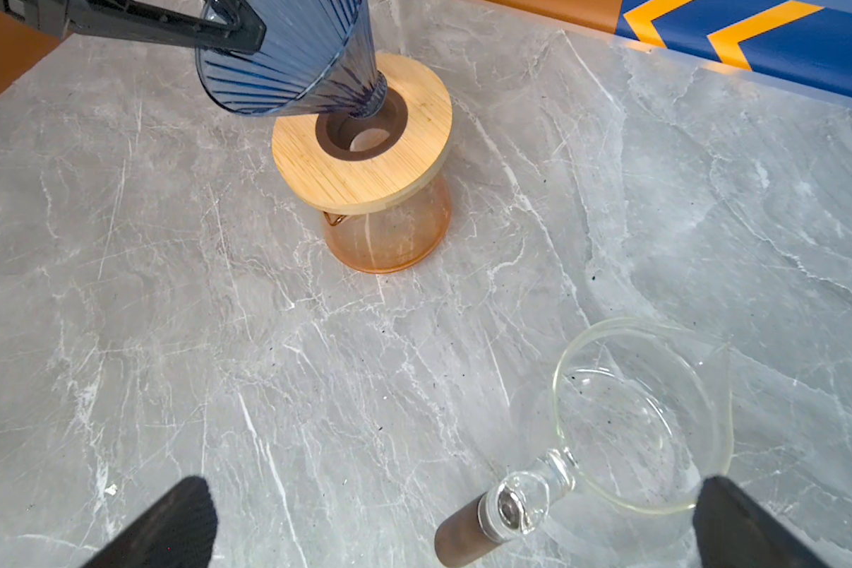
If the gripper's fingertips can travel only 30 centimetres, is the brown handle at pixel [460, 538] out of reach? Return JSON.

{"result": false}

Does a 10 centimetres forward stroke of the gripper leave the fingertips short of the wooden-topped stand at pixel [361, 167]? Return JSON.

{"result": true}

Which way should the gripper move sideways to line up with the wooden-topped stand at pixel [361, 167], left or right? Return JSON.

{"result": "left"}

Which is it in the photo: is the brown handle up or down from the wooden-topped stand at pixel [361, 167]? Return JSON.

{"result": "down"}

